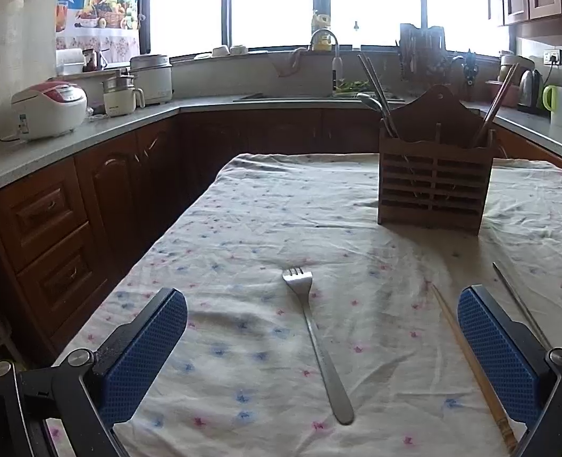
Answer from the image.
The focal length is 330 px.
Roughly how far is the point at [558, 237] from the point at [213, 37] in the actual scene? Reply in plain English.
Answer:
The point at [558, 237] and the point at [213, 37] sit about 228.0 cm from each other.
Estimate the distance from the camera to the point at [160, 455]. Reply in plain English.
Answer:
Measured from the camera, the point at [160, 455] is 16.2 cm away.
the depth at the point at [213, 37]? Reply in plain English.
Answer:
The distance from the camera to the point at [213, 37] is 196.8 cm.
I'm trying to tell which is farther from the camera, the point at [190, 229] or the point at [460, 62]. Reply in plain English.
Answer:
Comparing the point at [190, 229] with the point at [460, 62], the object at greater depth is the point at [460, 62].
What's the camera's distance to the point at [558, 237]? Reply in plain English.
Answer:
The distance between the lens and the point at [558, 237] is 33.6 cm.
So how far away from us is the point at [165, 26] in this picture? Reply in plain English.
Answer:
The camera is separated from the point at [165, 26] by 198.3 cm.
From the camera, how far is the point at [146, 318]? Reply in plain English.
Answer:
The camera depth at the point at [146, 318] is 9.0 cm.
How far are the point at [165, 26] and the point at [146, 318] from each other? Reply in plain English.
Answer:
The real-world distance between the point at [165, 26] and the point at [146, 318] is approximately 254.6 cm.
